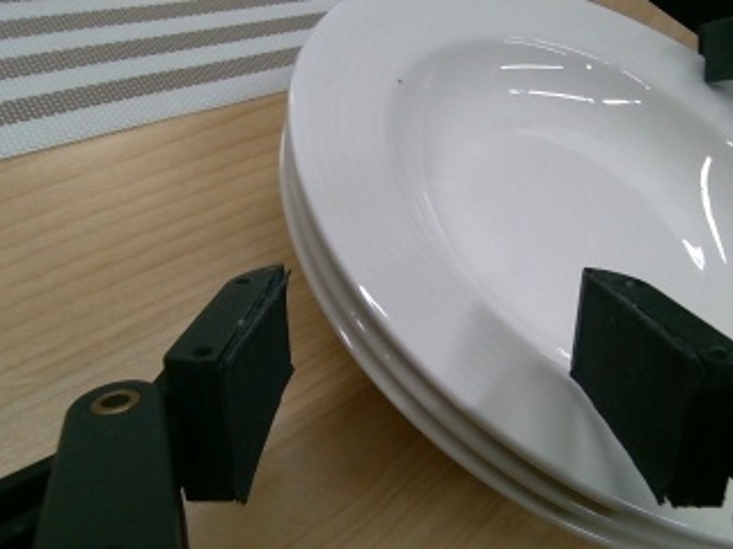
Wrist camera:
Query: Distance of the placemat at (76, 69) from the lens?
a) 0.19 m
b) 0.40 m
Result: a
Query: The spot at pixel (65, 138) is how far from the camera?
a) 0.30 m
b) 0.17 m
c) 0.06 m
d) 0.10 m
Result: b
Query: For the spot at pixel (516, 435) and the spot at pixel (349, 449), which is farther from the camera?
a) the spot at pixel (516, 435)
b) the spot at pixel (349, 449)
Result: b
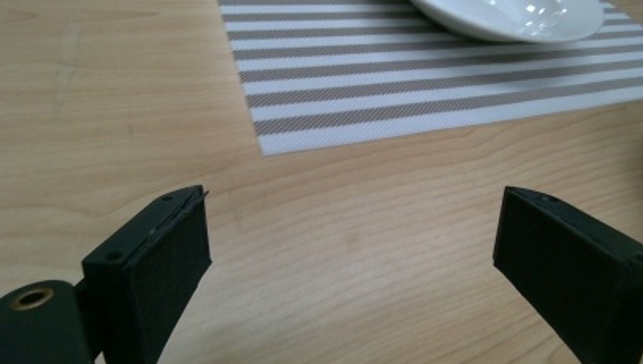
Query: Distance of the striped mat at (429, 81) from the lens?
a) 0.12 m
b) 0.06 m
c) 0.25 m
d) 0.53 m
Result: c
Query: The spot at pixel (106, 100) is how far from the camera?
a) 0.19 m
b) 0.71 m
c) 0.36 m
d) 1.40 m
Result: a
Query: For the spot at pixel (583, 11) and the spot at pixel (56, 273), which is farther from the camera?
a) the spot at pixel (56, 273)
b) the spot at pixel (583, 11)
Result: b
